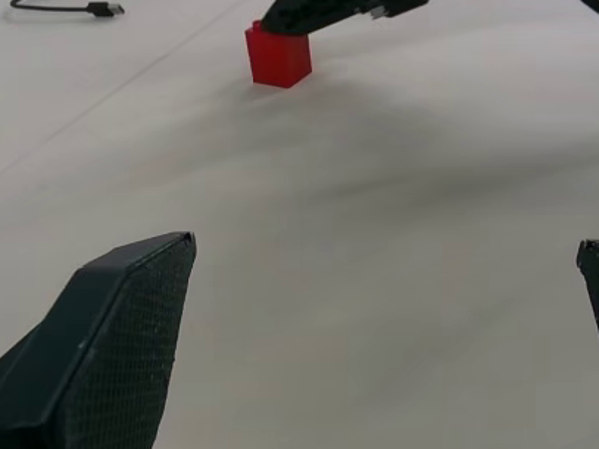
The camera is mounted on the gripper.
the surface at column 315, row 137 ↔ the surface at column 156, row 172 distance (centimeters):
9.4
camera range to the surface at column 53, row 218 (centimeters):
31.8
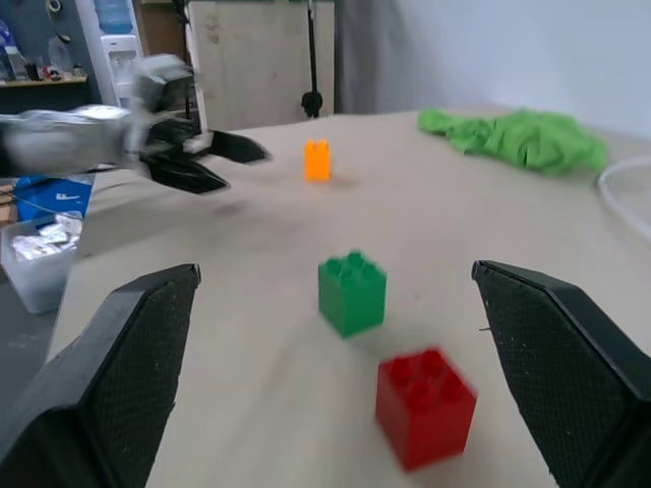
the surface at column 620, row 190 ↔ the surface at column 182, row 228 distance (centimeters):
46.5
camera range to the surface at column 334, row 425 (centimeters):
19.3
